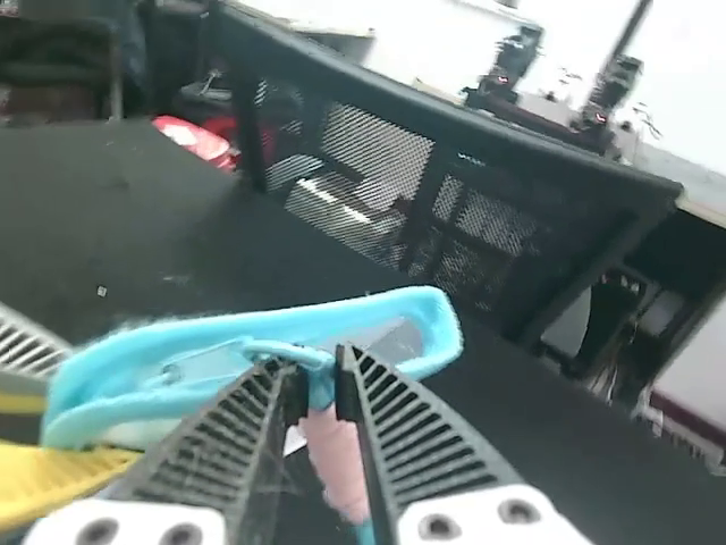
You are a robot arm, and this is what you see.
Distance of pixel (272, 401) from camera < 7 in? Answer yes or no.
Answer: Yes
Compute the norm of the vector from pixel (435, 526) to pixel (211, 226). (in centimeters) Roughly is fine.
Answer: approx 48 cm
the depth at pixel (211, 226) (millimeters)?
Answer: Somewhere near 526 mm.
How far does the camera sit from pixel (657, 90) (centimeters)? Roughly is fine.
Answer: Maybe 144 cm.
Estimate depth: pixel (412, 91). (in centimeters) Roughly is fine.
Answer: Estimated at 47 cm.
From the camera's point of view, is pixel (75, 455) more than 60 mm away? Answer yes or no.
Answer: Yes
